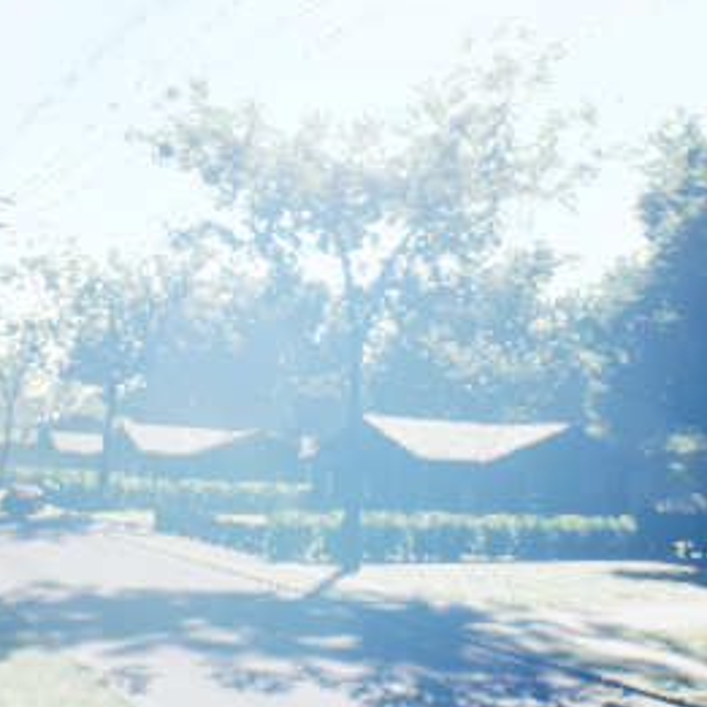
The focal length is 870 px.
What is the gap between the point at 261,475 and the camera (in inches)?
3061

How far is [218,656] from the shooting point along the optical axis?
17.7 meters

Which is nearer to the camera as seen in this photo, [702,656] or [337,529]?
[702,656]

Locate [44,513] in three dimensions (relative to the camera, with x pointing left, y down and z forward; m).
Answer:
(20.11, 9.98, 56.13)

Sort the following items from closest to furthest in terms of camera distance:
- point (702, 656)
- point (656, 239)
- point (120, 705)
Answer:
point (120, 705) < point (702, 656) < point (656, 239)

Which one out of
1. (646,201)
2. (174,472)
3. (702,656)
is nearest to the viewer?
(702,656)

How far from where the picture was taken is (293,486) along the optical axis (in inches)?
2919

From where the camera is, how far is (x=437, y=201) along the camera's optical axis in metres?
36.1

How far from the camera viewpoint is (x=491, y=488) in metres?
49.9

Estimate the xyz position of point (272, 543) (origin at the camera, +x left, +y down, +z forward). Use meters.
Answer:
(3.47, 7.36, 36.10)

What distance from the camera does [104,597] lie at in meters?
24.2

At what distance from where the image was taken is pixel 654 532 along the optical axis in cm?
4771

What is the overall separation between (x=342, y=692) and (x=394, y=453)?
3357 centimetres

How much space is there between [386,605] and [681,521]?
28192 millimetres

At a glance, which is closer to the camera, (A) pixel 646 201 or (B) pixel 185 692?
(B) pixel 185 692

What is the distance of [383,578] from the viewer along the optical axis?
3212 centimetres

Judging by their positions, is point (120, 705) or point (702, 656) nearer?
point (120, 705)

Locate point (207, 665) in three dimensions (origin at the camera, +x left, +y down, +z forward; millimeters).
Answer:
(2836, 5681, 16985)

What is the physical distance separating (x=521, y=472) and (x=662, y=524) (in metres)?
7.37

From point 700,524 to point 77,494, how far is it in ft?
129

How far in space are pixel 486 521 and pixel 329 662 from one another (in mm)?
25017

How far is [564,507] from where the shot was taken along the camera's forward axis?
52.1 meters

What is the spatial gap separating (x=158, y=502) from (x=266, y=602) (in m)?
43.9
